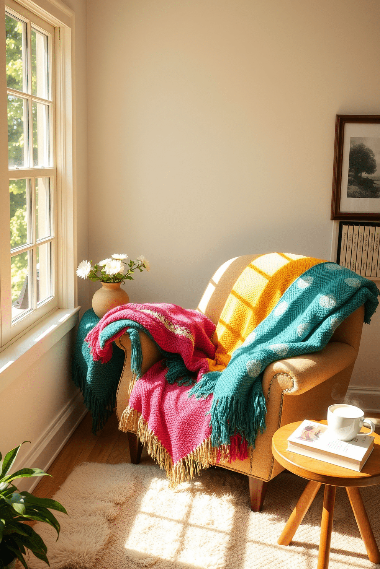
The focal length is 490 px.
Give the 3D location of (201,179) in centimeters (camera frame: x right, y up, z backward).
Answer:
(7, 62, -288)

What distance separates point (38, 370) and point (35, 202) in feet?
2.53

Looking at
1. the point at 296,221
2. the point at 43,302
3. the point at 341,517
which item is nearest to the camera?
the point at 341,517

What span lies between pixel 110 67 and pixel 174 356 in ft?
5.64

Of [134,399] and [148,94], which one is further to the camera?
[148,94]

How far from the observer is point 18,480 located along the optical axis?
1975mm

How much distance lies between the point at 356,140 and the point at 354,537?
6.64 ft

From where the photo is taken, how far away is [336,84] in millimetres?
2740

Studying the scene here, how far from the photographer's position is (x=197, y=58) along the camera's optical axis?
2.76 metres

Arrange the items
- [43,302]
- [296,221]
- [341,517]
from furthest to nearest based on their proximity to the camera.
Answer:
1. [296,221]
2. [43,302]
3. [341,517]

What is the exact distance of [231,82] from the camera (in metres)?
2.77

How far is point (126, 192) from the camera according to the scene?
9.62 feet

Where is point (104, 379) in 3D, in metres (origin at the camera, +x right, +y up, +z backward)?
(-0.42, -0.46, -2.39)

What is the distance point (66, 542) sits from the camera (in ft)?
5.83

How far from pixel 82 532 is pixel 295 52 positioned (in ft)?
8.52

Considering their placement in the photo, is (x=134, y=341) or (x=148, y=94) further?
(x=148, y=94)

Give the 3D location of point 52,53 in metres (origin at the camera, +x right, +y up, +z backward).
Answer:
(-0.68, 1.14, -2.41)

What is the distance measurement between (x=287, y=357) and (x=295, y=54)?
1.78 meters

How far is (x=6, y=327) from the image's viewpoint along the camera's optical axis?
1944 millimetres

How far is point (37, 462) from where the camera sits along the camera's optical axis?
2164mm

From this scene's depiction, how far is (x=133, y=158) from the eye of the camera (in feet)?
9.52

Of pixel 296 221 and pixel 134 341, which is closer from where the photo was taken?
pixel 134 341

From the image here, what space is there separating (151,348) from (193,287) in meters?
0.84
